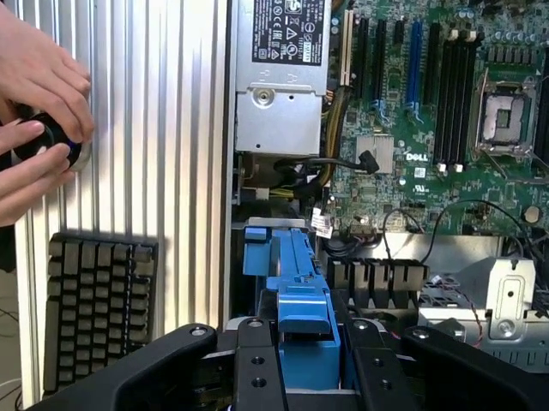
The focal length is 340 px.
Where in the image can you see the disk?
(303,295)

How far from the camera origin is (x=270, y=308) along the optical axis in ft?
0.409

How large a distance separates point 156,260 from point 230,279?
0.622 feet

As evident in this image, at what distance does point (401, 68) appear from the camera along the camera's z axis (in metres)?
0.392

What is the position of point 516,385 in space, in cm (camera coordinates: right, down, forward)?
(5.6, 4.1, 7.8)

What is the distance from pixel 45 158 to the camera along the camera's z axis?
1.112 ft

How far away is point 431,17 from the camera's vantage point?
38.6 cm

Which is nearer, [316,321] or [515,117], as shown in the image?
[316,321]

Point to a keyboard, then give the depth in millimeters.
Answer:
(99,300), 401 millimeters

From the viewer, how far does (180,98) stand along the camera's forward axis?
1.338 feet

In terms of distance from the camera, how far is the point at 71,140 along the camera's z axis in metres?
0.373

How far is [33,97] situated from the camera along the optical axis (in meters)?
0.337

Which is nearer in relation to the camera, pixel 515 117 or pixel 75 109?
pixel 75 109

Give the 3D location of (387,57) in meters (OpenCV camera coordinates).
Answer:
(0.131, -0.176, 0.389)

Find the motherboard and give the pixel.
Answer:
(429, 129)

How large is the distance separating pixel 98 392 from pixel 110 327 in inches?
14.87

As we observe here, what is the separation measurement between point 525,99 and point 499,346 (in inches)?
11.33

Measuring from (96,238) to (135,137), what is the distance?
0.441 ft

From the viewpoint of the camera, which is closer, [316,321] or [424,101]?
[316,321]

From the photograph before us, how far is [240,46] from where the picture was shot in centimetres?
24.2
